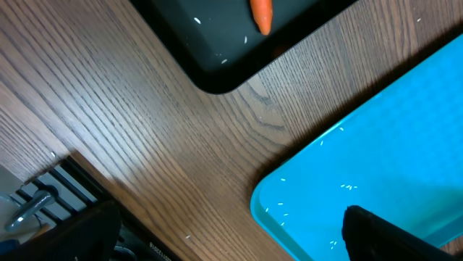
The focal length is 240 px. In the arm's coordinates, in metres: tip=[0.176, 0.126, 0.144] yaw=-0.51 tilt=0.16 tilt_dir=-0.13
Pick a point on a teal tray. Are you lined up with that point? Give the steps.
Teal tray: at (388, 152)
Where the gripper would land: (208, 105)
Offset right in the picture ≈ 0.219 m
Offset up in the picture ≈ -0.066 m
Picture right, in the arm's axes = (cos(yaw), sin(yaw)) = (cos(-0.51), sin(-0.51)) = (0.873, -0.488)
Picture up, in the arm's axes = (-sin(yaw), cos(yaw)) = (0.488, 0.873)
Move = offset right × picture right + offset up × picture up = 0.219 × (0.873, -0.488) + (-0.066) × (0.488, 0.873) = (0.159, -0.164) m
Target = tip + move = (0.176, 0.126) + (0.159, -0.164) = (0.335, -0.038) m
Length of the move = √(0.159² + (-0.164)²) = 0.228 m
Lined up (within 0.02 m)? 0.228 ≥ 0.02, so no
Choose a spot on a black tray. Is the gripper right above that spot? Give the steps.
Black tray: at (203, 43)
Where the gripper would land: (208, 105)
Offset right in the picture ≈ -0.003 m
Offset up in the picture ≈ 0.058 m
Picture right, in the arm's axes = (cos(yaw), sin(yaw)) = (cos(-0.51), sin(-0.51)) = (0.873, -0.488)
Picture up, in the arm's axes = (-sin(yaw), cos(yaw)) = (0.488, 0.873)
Move = offset right × picture right + offset up × picture up = -0.003 × (0.873, -0.488) + 0.058 × (0.488, 0.873) = (0.026, 0.052) m
Target = tip + move = (0.176, 0.126) + (0.026, 0.052) = (0.202, 0.178) m
Length of the move = √(0.026² + 0.052²) = 0.058 m
Lined up (within 0.02 m)? 0.058 ≥ 0.02, so no
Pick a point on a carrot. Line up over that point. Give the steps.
Carrot: at (259, 14)
Where the gripper would land: (208, 105)
Offset right in the picture ≈ 0.043 m
Offset up in the picture ≈ 0.083 m
Picture right, in the arm's axes = (cos(yaw), sin(yaw)) = (cos(-0.51), sin(-0.51)) = (0.873, -0.488)
Picture up, in the arm's axes = (-sin(yaw), cos(yaw)) = (0.488, 0.873)
Move = offset right × picture right + offset up × picture up = 0.043 × (0.873, -0.488) + 0.083 × (0.488, 0.873) = (0.078, 0.051) m
Target = tip + move = (0.176, 0.126) + (0.078, 0.051) = (0.254, 0.177) m
Length of the move = √(0.078² + 0.051²) = 0.093 m
Lined up to begin with (within 0.02 m)? 0.093 ≥ 0.02, so no
